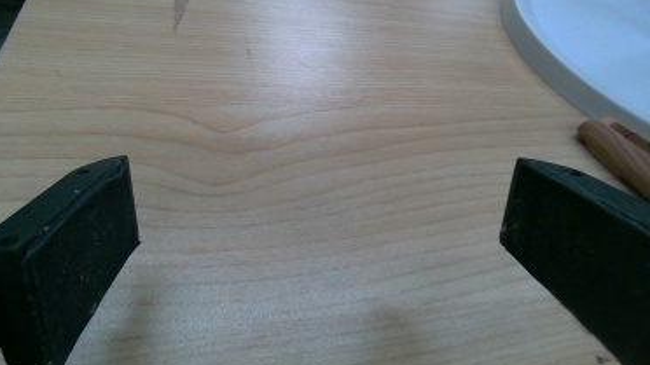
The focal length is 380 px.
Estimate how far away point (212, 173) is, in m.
0.134
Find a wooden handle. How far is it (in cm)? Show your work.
Pixel: (619, 147)
Edge pixels: (609, 169), (636, 133)
Apparent size = √((636 − 609)² + (169 − 133)²) = 45 px
Actual size ≈ 1.8 cm
Distance from the camera = focal length × actual size / apparent size = 380 × 1.8 / 45 = 15.2 cm
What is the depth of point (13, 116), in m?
0.138
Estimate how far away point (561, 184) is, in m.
0.073
